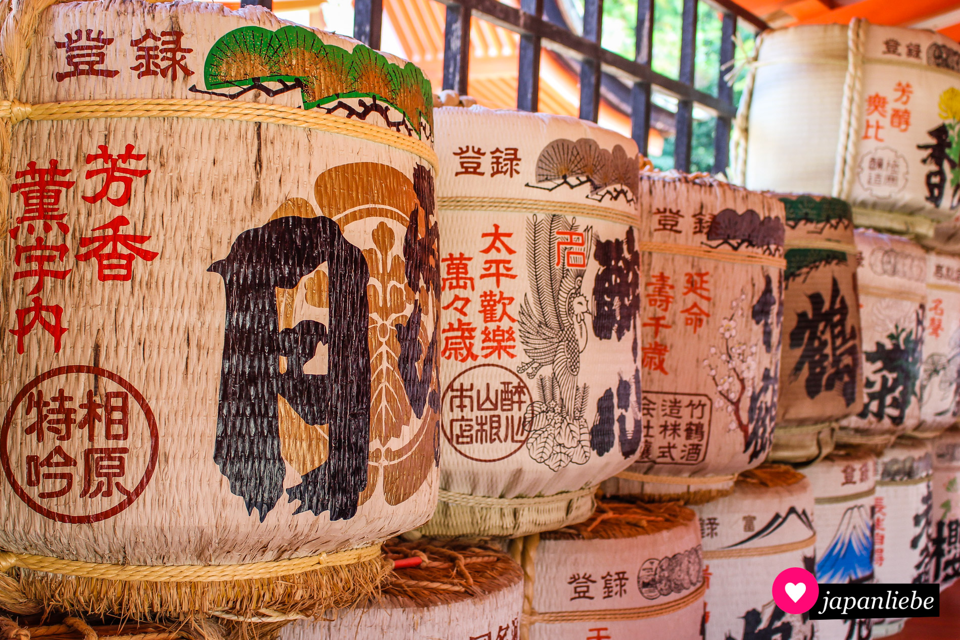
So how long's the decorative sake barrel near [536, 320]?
~0.56 m
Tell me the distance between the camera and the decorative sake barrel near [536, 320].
~1.62 m
